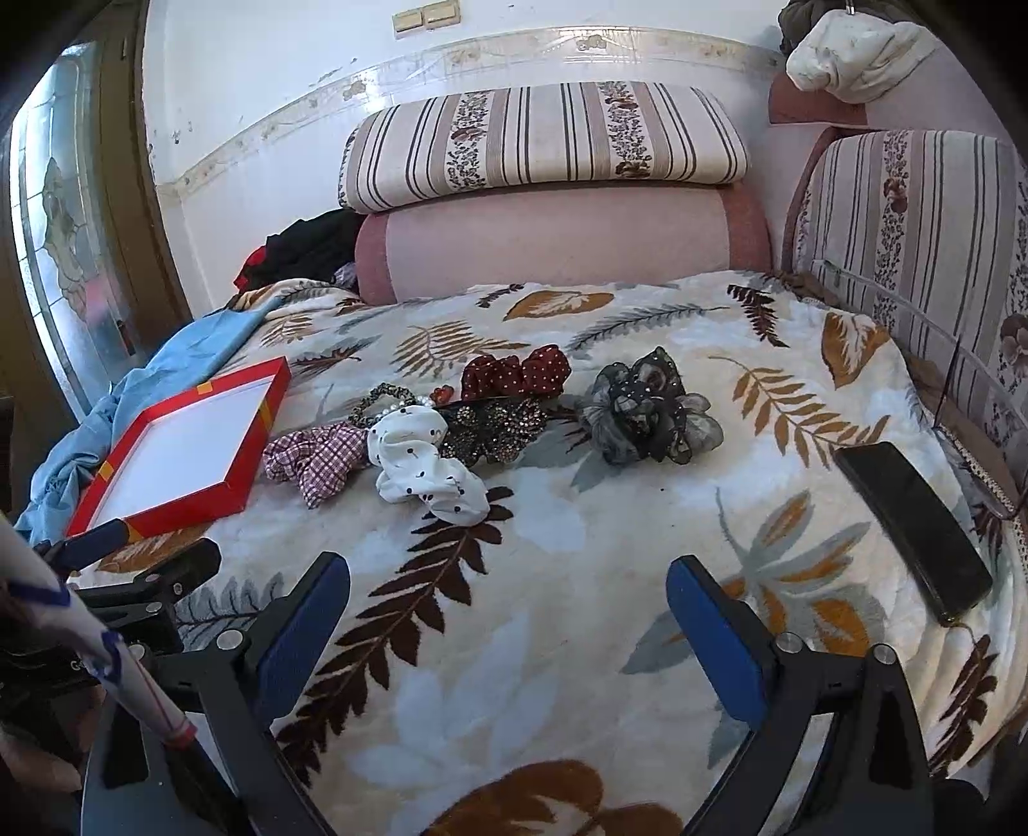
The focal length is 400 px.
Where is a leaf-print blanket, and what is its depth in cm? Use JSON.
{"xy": [508, 677], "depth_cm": 15.4}
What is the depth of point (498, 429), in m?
0.26
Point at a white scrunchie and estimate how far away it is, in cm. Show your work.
Location: (405, 439)
Endpoints: (386, 415), (453, 524)
Span in pixels = √((453 - 386)² + (524 - 415)²) = 128 px
True span ≈ 7.7 cm
Distance = focal length · true span / span in pixels = 400 · 7.7 / 128 = 24.1 cm
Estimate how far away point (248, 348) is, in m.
0.59
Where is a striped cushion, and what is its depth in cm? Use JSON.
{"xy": [455, 143], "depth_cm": 53.7}
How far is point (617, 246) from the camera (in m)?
0.59
